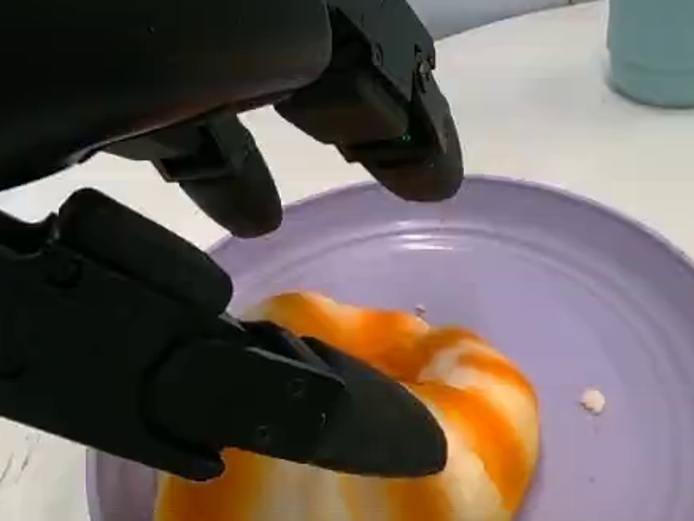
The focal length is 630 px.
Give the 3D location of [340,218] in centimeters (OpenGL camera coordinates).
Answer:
(-0.3, 1.8, -27.0)

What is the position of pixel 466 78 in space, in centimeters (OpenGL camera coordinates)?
(7.7, 11.8, -40.0)

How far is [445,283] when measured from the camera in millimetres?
248

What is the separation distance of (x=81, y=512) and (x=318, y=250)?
0.130 metres

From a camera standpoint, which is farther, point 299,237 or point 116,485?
point 299,237

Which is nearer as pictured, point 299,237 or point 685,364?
point 685,364

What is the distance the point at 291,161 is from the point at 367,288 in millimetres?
131

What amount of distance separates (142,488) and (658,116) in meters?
0.306

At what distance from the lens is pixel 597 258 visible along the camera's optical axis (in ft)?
0.765

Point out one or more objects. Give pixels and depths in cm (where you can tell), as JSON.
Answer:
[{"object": "plate", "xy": [648, 374], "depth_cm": 20.1}, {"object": "bread", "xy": [364, 485]}]

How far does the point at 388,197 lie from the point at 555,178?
0.303 ft

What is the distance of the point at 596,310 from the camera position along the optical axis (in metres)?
0.224

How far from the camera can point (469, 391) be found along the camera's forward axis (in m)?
0.171

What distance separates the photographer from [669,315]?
20.8 centimetres

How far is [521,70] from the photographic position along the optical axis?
39.6 cm

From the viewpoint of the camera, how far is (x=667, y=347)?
0.668 feet

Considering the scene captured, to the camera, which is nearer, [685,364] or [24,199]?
[685,364]

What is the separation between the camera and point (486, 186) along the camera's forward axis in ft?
0.841
